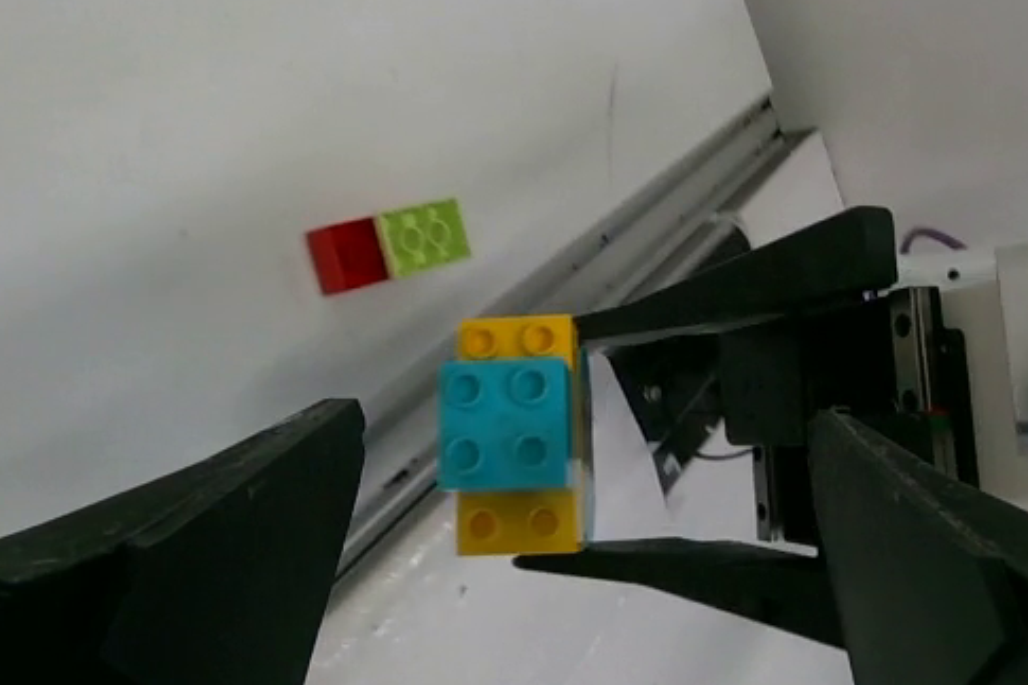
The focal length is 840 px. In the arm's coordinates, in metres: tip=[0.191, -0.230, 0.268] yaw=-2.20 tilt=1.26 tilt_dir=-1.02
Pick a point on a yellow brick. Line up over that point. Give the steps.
Yellow brick: pixel (499, 522)
Spot straight below the gripper: (79, 452)
Offset right in the picture ≈ 0.040 m
Offset up in the picture ≈ -0.021 m
Picture right, in the arm's axes = (cos(yaw), sin(yaw)) = (cos(-2.20), sin(-2.20)) = (-0.589, -0.808)
Picture up, in the arm's axes = (-sin(yaw), cos(yaw)) = (0.808, -0.589)
Move = offset right × picture right + offset up × picture up = 0.040 × (-0.589, -0.808) + (-0.021) × (0.808, -0.589) = (-0.041, -0.020) m
New position = tip + move = (0.191, -0.230) + (-0.041, -0.020) = (0.150, -0.250) m
Distance to move = √((-0.041)² + (-0.020)²) = 0.046 m
Already lined up (within 0.02 m)? 0.046 ≥ 0.02, so no
